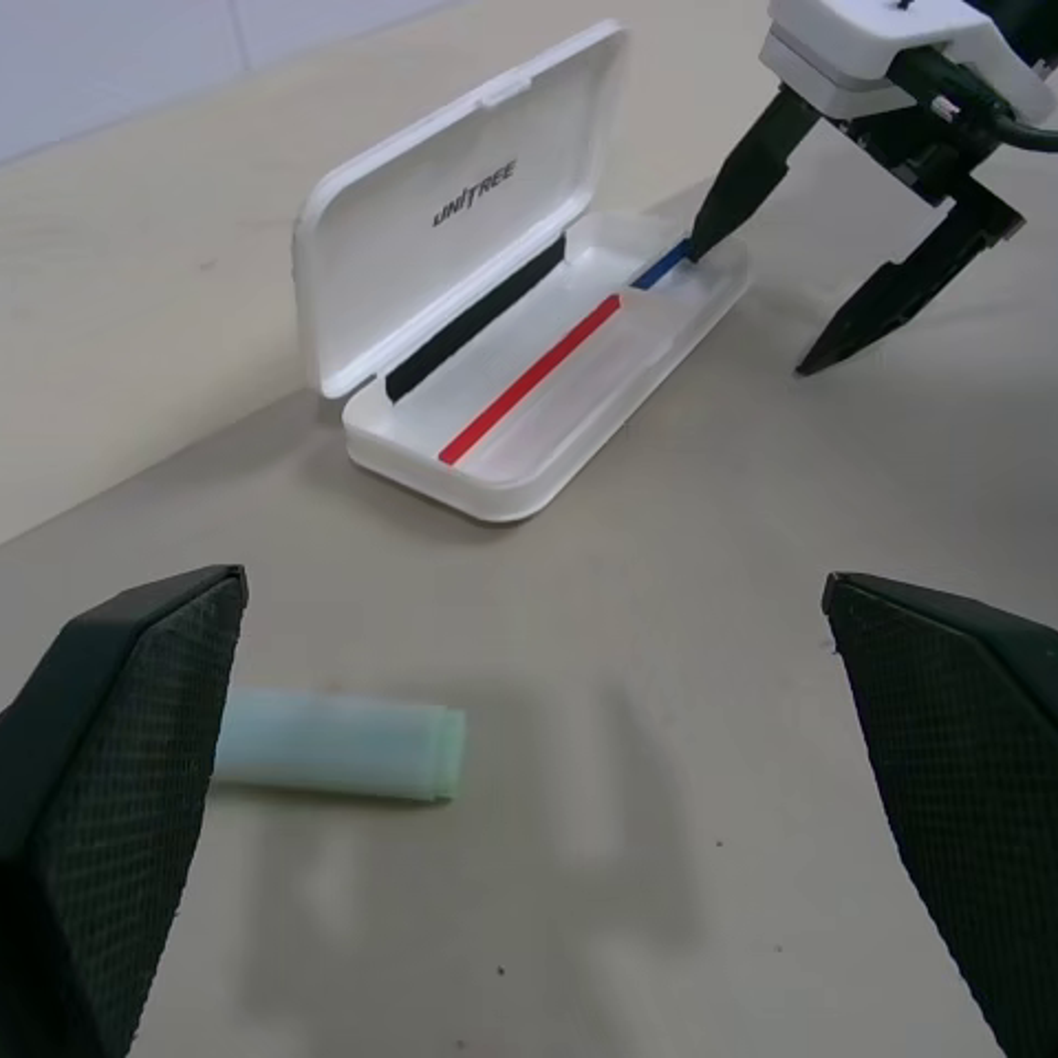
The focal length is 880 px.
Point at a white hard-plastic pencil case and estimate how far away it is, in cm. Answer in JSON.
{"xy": [486, 320], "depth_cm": 35.7}
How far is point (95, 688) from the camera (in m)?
0.07
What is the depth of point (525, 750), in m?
0.23
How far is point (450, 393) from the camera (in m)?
0.33
